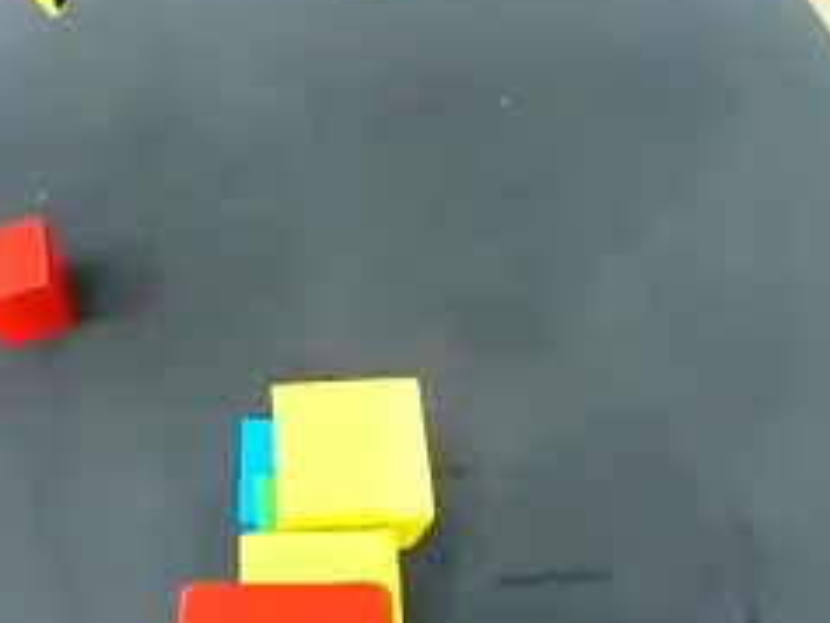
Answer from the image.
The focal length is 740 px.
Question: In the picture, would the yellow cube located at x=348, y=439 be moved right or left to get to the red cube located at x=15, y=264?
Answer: left

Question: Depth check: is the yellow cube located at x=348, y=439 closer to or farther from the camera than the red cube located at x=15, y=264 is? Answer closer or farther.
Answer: closer

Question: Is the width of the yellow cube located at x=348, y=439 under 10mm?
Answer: No

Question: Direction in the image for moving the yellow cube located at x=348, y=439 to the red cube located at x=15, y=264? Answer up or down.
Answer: up

